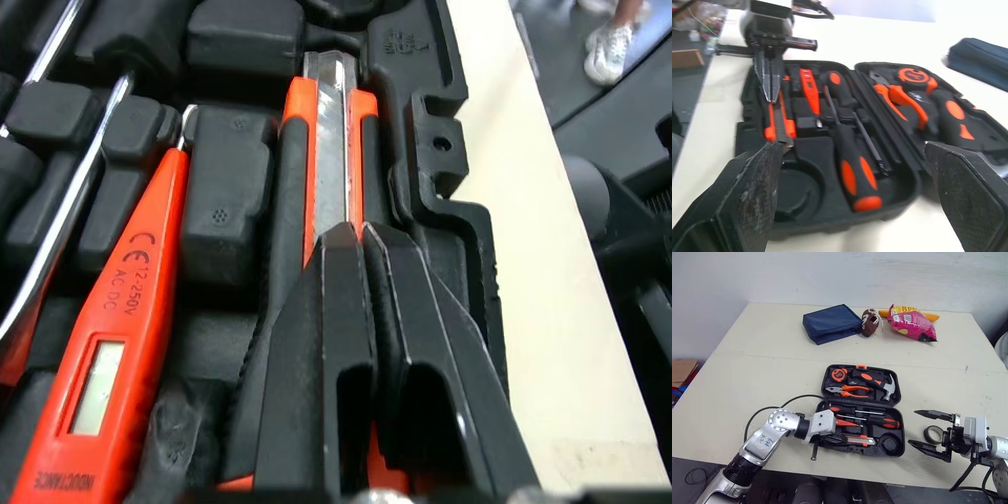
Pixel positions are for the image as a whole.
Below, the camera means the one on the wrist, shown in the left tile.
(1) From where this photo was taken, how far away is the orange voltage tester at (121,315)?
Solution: roughly 0.088 m
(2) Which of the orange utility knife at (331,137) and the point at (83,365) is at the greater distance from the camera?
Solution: the orange utility knife at (331,137)
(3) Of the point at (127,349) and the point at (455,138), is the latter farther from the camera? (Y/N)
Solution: Y
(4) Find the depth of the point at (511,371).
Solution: roughly 0.106 m
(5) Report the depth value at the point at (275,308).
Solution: roughly 0.092 m
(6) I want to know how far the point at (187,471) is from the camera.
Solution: roughly 0.077 m
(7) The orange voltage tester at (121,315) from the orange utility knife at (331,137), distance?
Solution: roughly 0.073 m
